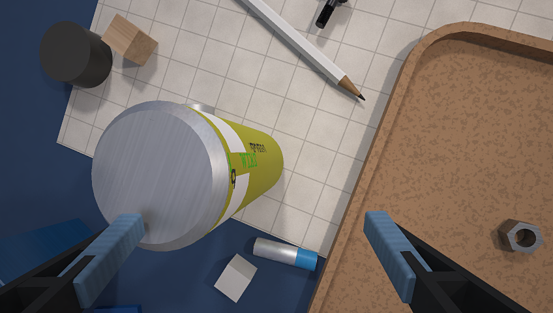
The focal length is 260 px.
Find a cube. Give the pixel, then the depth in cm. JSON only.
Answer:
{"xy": [235, 278], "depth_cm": 20.2}

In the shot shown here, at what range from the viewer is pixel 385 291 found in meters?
0.200

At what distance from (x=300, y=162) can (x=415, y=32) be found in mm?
131

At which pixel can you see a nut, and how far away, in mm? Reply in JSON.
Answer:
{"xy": [527, 240], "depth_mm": 180}

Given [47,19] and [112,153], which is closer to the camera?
[112,153]

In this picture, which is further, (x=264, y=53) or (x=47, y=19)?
(x=47, y=19)

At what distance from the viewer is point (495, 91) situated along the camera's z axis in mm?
185

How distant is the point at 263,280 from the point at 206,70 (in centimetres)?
18.6

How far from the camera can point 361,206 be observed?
0.202 meters

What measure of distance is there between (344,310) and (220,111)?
0.624ft

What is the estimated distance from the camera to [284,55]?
21.4 centimetres

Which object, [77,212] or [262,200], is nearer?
[262,200]

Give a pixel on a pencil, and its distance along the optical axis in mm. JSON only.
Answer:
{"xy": [302, 45], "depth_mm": 201}

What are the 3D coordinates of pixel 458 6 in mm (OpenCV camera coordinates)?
(133, -110, 191)

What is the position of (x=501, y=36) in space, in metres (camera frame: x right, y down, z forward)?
(0.150, -0.080, 0.174)

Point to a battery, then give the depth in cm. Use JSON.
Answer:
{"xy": [285, 253], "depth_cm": 20.2}

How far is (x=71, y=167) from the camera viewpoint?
0.252 metres

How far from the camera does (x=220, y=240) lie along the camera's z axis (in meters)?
0.227

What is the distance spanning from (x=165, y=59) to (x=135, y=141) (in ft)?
0.565

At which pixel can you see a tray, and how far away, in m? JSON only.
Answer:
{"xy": [456, 169], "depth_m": 0.191}

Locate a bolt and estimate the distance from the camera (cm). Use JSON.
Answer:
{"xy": [327, 12], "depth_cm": 19.5}

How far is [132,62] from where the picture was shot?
23.7 cm

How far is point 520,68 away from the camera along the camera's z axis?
0.598ft
